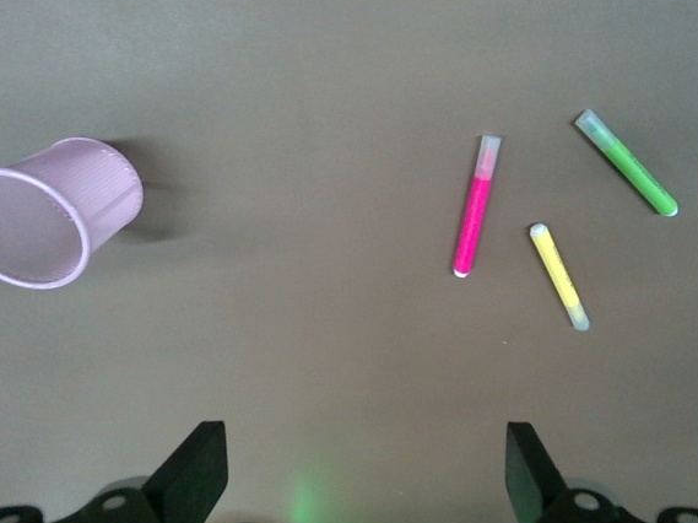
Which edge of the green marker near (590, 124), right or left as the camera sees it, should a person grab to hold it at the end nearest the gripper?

left

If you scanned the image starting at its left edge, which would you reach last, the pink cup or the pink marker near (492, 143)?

the pink marker

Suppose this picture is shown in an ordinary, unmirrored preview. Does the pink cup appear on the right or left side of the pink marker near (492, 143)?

left

